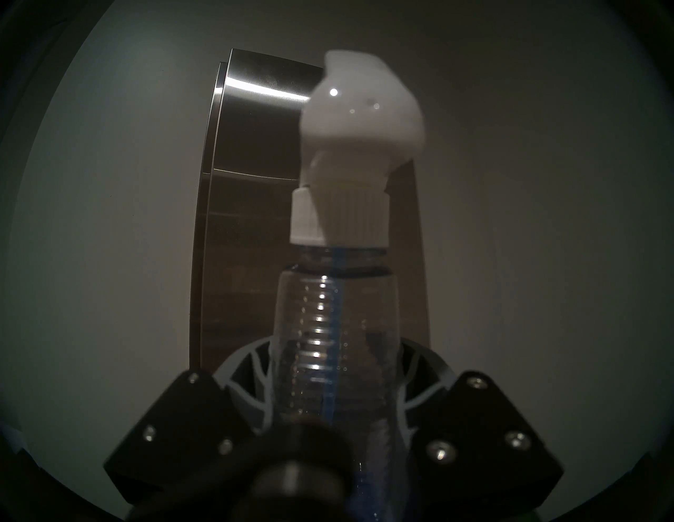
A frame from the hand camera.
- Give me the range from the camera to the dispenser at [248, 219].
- 11.9 inches
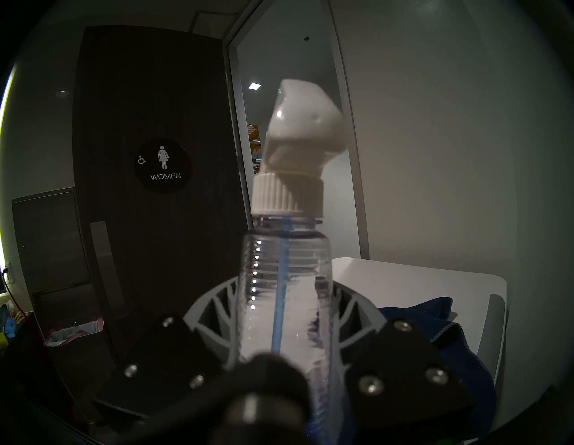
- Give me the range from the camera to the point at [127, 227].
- 39.6 inches
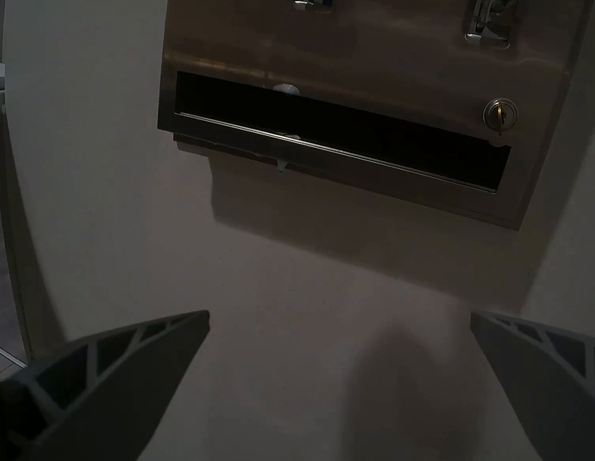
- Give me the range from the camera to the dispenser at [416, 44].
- 9.7 inches
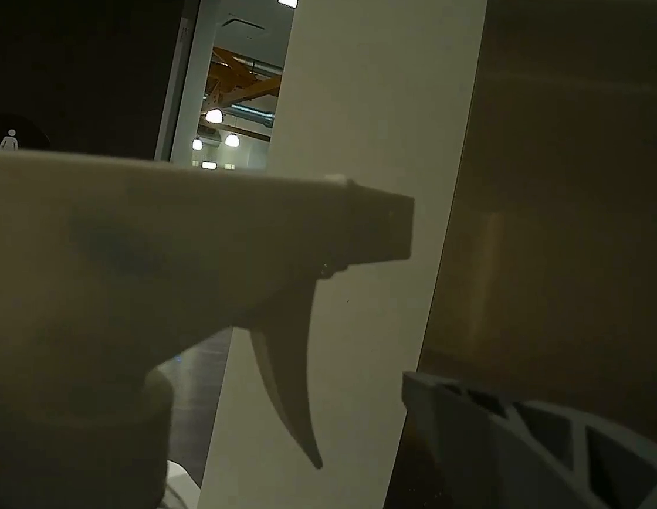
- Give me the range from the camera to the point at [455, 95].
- 13.6 inches
